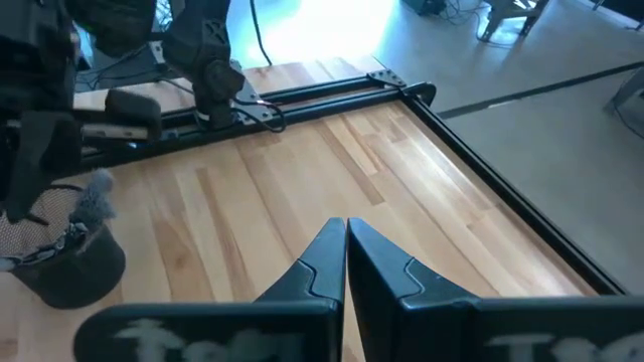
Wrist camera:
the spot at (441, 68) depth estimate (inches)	101
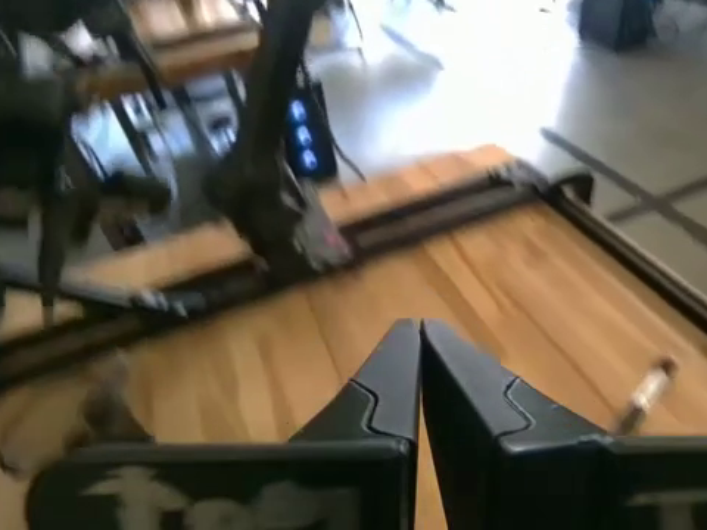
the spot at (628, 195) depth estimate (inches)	77
